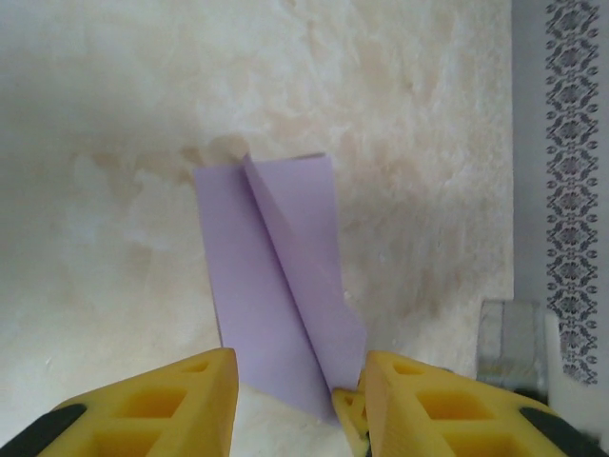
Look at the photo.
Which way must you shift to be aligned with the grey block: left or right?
right
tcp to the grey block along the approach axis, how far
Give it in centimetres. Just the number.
4.5
